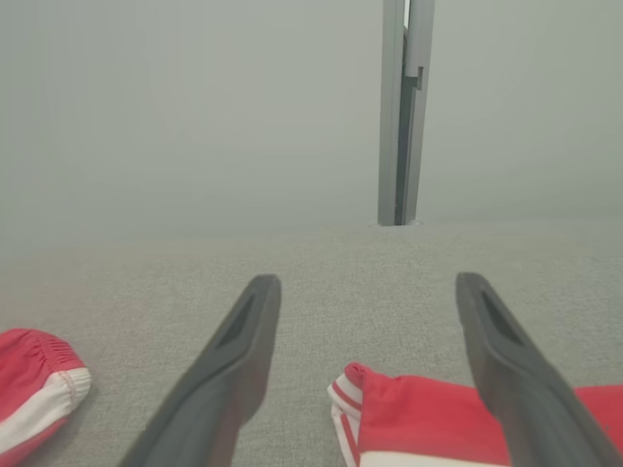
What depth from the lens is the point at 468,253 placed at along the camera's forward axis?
389 mm

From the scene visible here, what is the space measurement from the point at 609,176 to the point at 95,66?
2.729 feet

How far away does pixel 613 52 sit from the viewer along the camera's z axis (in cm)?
63.0

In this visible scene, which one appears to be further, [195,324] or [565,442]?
[195,324]

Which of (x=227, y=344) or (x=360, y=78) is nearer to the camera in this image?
(x=227, y=344)

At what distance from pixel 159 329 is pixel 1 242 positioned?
0.600 meters

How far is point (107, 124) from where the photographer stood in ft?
2.247

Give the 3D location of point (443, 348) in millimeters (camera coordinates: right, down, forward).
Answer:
(84, 73, 270)

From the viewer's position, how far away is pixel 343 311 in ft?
1.036

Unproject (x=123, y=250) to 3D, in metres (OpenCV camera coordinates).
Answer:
(-0.180, 0.017, 0.454)

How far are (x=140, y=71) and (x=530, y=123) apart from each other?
59.2cm

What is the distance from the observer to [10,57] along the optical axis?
2.115 feet

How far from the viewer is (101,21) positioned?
62.5 cm

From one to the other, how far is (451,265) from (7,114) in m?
0.656

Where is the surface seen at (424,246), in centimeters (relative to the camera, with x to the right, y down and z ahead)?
(10.7, 1.2, 40.7)

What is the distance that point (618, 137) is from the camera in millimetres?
688

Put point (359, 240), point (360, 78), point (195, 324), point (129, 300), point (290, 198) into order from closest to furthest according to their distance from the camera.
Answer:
point (195, 324) < point (129, 300) < point (359, 240) < point (360, 78) < point (290, 198)

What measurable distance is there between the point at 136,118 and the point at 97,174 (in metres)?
0.112

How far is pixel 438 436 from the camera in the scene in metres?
0.192

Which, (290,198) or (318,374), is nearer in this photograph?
(318,374)

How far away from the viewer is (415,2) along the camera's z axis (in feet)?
2.030

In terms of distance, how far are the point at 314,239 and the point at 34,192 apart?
517 mm

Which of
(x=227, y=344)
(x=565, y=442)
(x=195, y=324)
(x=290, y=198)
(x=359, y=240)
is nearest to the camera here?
(x=565, y=442)
